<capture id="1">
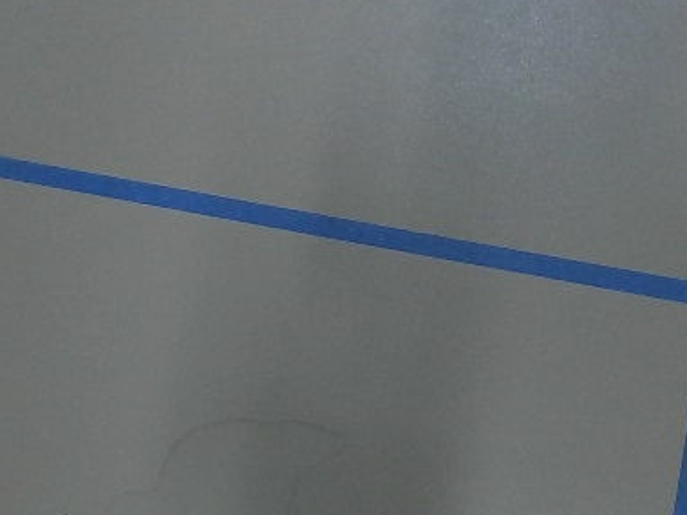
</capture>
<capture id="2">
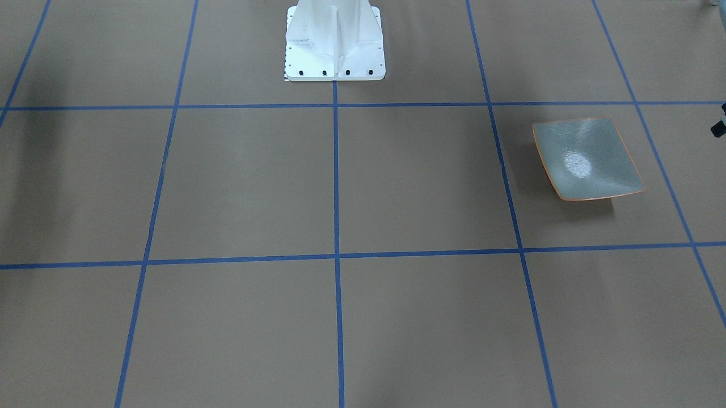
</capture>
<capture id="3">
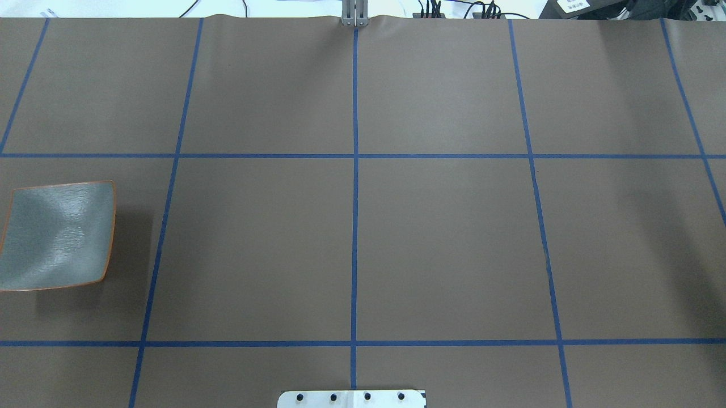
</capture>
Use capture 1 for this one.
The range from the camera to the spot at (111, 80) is 0.411 metres.
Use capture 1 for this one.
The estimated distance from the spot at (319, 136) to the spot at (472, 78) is 0.076 metres.
